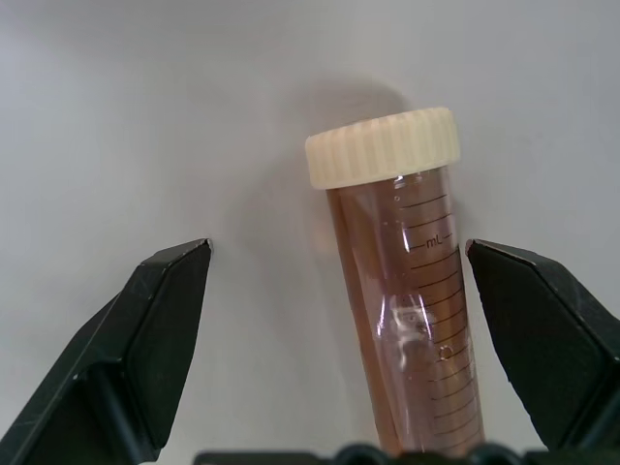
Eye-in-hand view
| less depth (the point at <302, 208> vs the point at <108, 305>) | the point at <108, 305> |
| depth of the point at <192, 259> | 0.09 m |
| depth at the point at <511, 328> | 0.08 m |
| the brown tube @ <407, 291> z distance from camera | 0.09 m |
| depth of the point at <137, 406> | 0.06 m |
